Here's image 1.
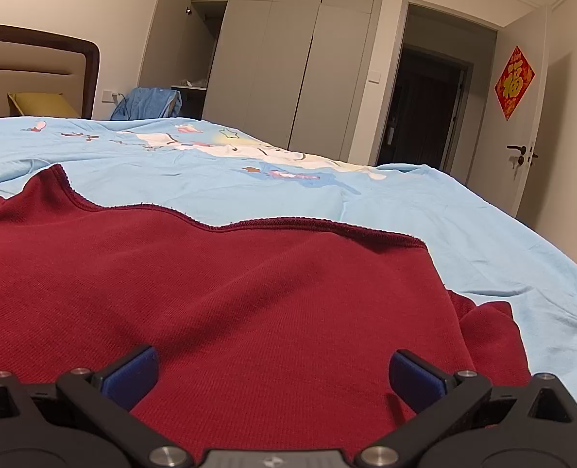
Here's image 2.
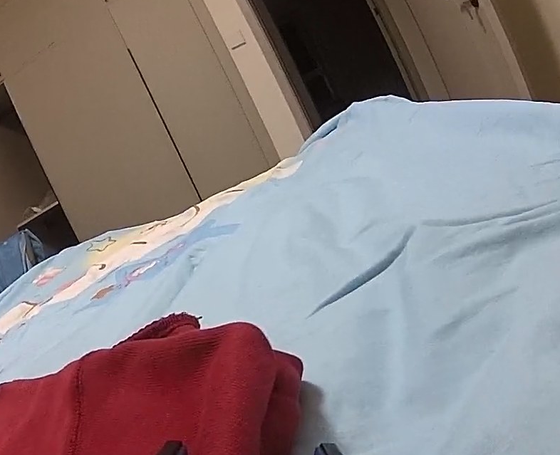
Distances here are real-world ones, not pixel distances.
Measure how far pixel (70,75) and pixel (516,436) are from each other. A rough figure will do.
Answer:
3.2 metres
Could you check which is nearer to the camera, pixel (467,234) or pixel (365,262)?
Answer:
Pixel (467,234)
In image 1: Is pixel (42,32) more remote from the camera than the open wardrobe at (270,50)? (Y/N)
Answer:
N
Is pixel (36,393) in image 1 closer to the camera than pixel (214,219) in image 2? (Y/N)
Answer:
Y
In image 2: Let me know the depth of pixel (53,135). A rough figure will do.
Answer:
3.0 metres
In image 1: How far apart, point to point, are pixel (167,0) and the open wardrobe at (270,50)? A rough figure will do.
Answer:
1.1 metres
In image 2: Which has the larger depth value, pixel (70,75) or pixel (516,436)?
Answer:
Pixel (70,75)
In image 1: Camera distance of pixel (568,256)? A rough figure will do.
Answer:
1.7 metres
